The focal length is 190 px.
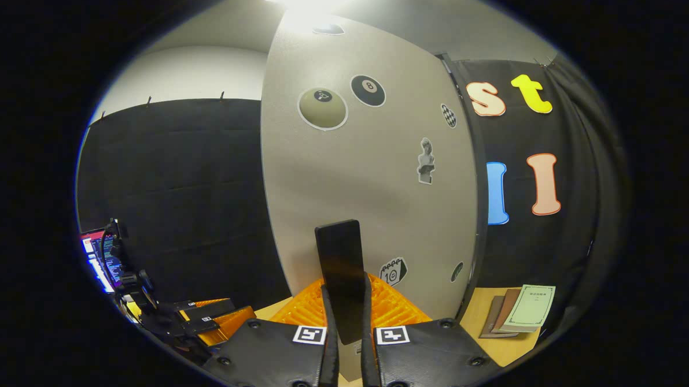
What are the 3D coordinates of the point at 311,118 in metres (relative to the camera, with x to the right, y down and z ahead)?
(-0.027, -0.069, 0.137)

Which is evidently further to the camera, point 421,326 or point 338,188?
point 338,188

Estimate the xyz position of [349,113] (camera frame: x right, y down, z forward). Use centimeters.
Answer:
(0.4, -8.3, 15.4)

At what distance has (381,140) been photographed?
0.559 feet

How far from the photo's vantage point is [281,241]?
0.387 feet

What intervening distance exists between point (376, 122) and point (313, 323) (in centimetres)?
19.1

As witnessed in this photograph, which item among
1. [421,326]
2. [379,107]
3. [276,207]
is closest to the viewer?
[421,326]

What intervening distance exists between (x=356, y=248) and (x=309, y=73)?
0.17 meters

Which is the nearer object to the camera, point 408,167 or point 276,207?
point 276,207

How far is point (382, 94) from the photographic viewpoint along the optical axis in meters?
0.17

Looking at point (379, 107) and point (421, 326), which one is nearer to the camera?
point (421, 326)

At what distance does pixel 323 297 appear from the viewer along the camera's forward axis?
4.11 inches

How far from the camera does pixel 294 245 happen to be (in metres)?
0.12

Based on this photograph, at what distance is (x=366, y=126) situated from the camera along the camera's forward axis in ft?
0.53

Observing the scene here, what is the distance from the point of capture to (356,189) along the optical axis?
15.5cm

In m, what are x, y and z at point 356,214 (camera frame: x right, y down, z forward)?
(0.010, 0.020, 0.153)

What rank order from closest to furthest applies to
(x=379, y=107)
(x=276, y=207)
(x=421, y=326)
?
(x=421, y=326) → (x=276, y=207) → (x=379, y=107)

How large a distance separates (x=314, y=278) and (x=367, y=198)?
0.09 metres

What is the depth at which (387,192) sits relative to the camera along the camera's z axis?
0.17 metres

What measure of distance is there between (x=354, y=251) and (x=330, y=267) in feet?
0.07

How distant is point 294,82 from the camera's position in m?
0.13

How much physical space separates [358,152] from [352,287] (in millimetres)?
125
